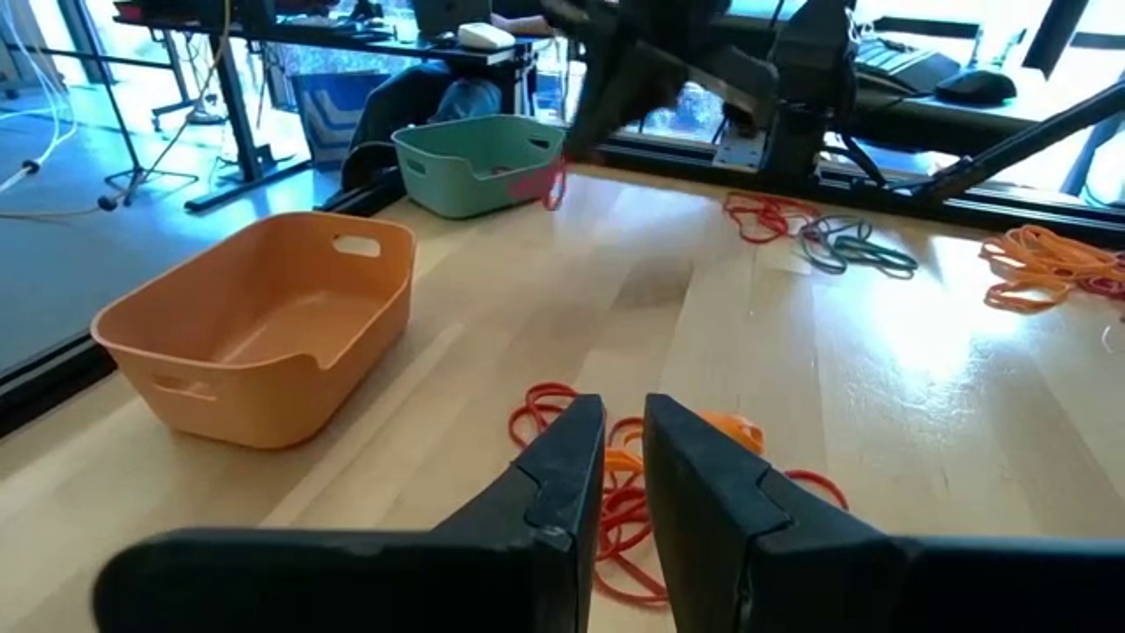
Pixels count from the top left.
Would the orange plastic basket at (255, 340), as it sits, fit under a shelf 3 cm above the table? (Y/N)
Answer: N
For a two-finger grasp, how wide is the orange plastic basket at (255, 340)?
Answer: Something like 15.2 cm.
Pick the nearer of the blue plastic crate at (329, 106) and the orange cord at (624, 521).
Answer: Pretty sure it's the orange cord.
